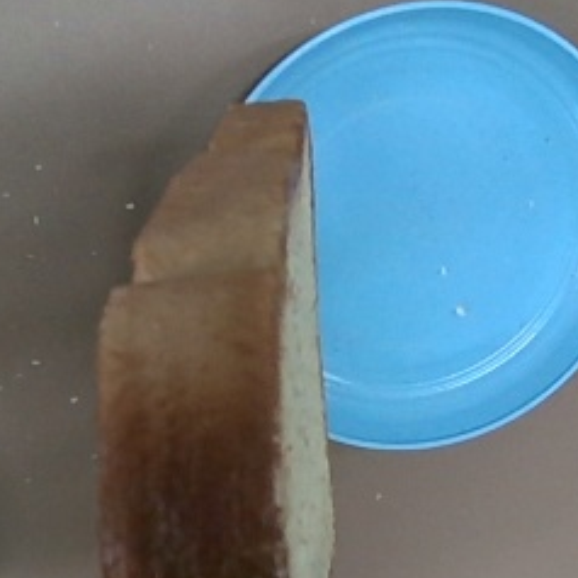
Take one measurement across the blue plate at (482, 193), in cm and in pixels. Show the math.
Real span ~ 19.5 cm
Opposite edges: (415, 3), (512, 416)
Apparent span = sqrt((512 - 415)**2 + (416 - 3)**2) = 424 px
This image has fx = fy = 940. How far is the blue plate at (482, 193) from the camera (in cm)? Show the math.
Depth = focal length * real span / apparent span = 940 * 19.5 / 424 = 43.2 cm
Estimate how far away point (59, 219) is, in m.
0.395
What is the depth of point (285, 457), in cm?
10.5
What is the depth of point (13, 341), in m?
0.411
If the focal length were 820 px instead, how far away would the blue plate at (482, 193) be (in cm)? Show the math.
Depth = focal length * real span / apparent span = 820 * 19.5 / 424 = 37.7 cm
